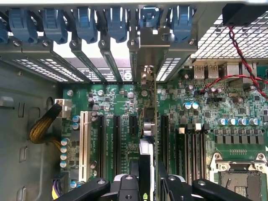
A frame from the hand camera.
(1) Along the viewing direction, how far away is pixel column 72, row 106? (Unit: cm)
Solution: about 22.1 cm
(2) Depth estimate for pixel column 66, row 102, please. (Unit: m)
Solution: about 0.208 m
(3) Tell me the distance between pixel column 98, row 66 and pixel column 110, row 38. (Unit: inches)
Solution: about 1.9 in
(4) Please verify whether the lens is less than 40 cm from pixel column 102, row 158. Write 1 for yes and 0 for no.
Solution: 1
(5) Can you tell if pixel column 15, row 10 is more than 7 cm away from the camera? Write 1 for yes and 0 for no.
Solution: 1
